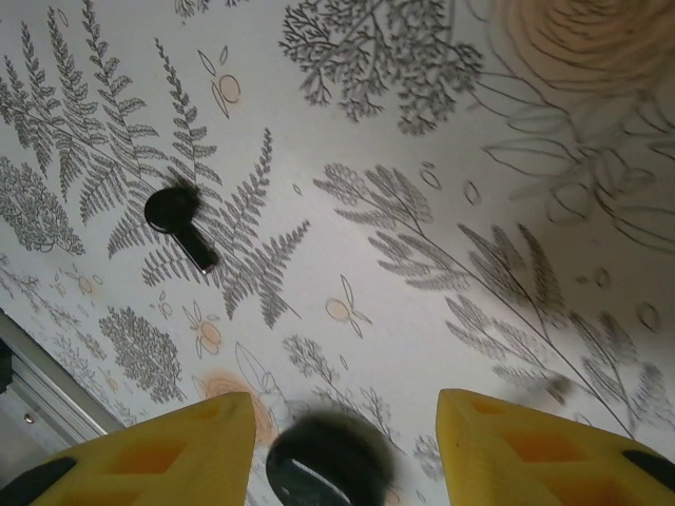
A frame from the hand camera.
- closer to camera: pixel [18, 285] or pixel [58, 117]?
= pixel [58, 117]
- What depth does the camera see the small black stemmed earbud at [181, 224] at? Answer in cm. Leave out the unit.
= 14.0
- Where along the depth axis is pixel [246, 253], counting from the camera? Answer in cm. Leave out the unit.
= 14.1
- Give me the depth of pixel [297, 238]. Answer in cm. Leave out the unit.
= 12.8
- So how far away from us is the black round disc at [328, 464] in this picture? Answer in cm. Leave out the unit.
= 14.6
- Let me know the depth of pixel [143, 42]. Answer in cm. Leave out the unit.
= 12.2
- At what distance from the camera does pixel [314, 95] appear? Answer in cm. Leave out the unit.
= 10.5
